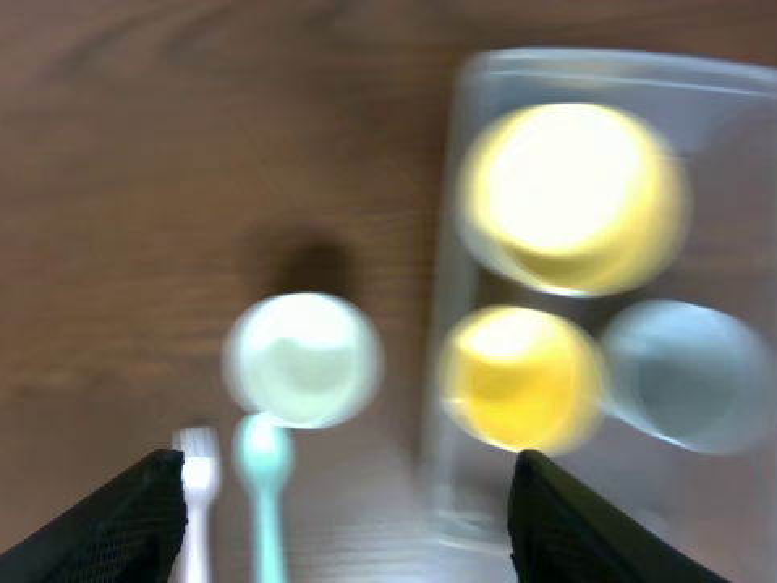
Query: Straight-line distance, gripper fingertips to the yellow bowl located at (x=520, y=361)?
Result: 26.5cm
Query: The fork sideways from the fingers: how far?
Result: 10.1cm to the left
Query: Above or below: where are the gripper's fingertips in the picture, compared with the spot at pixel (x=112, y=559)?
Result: above
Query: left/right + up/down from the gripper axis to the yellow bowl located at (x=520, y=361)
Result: 11.5cm to the right, then 11.4cm down
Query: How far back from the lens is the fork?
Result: 37.4cm
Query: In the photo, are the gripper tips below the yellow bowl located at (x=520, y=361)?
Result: yes
